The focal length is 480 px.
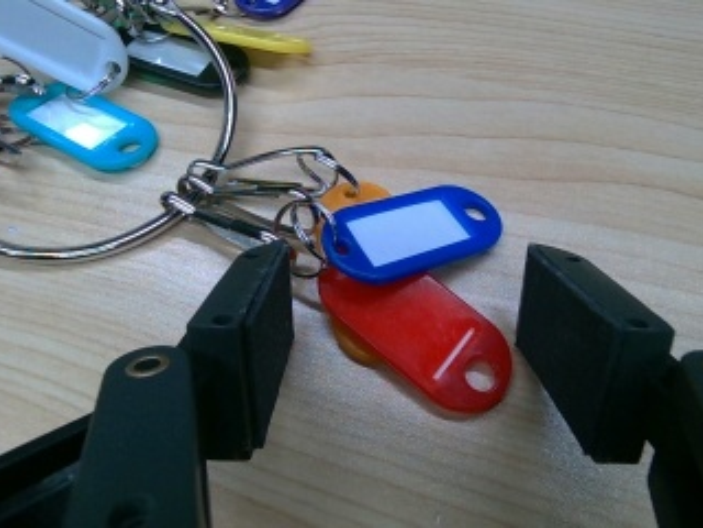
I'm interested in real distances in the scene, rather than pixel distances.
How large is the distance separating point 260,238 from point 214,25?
83mm

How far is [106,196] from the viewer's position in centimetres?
13.1

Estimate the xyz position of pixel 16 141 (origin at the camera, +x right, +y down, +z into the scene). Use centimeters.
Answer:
(-9.5, -3.5, 13.8)

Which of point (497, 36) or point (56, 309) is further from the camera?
point (497, 36)

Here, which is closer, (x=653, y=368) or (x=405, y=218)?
(x=653, y=368)

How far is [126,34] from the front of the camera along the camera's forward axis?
152mm

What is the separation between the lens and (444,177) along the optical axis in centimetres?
13.2

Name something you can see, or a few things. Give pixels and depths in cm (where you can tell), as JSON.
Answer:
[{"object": "blue tag", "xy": [411, 232], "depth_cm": 11.4}, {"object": "large metal ring", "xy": [67, 249]}, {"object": "red tag", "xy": [420, 335], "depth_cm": 10.3}]

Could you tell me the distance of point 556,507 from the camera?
0.092 meters

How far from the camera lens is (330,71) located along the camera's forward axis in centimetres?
15.4

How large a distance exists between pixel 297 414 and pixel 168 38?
0.125m

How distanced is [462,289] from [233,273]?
0.057 metres

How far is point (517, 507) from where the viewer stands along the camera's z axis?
0.301 feet

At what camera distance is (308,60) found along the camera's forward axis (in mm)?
156

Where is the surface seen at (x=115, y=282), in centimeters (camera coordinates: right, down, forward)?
(-5.7, 0.5, 11.8)

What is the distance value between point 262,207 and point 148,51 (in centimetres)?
6.9

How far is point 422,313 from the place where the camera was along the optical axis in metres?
0.106

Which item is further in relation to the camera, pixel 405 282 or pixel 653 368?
pixel 405 282
